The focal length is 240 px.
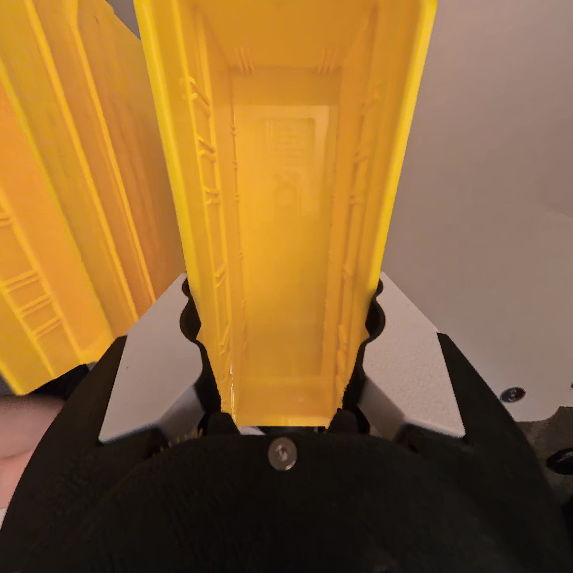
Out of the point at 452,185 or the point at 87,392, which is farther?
the point at 452,185

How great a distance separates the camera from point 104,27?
15.9 centimetres

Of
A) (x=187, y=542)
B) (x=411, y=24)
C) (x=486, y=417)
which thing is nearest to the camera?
(x=187, y=542)

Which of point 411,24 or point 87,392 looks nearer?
point 87,392

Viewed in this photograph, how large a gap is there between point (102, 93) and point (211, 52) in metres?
0.082

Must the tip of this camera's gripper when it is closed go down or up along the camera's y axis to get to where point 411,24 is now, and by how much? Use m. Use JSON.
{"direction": "up", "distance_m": 0.082}

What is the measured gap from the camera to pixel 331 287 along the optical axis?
20.3 cm

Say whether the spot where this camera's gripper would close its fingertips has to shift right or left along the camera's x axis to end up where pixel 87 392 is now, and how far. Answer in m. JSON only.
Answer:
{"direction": "left", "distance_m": 0.054}

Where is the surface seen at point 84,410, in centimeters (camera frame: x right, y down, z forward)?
(-5.2, 3.2, 6.2)

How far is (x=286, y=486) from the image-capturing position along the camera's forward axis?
0.150 feet

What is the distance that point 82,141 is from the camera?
13.9 centimetres

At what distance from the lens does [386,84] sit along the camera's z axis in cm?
10.5

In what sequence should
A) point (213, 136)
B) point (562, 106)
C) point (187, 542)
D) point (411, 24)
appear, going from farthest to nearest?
point (562, 106) → point (213, 136) → point (411, 24) → point (187, 542)

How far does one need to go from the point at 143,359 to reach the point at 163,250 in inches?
7.29

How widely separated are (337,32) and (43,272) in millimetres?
278

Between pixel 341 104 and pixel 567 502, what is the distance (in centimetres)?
267.6

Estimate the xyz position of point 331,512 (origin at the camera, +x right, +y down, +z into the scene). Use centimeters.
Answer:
(0.8, 4.0, 4.3)

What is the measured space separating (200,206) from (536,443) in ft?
7.505

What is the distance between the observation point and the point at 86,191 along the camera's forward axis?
0.469ft

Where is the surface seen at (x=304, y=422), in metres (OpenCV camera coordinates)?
(0.016, 0.117, 0.208)

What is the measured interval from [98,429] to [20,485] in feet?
0.046

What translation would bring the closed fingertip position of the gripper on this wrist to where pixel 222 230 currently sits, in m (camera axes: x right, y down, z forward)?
(-0.040, -0.023, 0.002)

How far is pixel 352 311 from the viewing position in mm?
144

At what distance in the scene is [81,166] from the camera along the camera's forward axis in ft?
0.459

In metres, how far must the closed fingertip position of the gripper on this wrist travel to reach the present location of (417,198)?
0.195

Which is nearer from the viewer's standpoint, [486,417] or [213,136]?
[486,417]

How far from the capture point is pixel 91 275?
0.149 metres
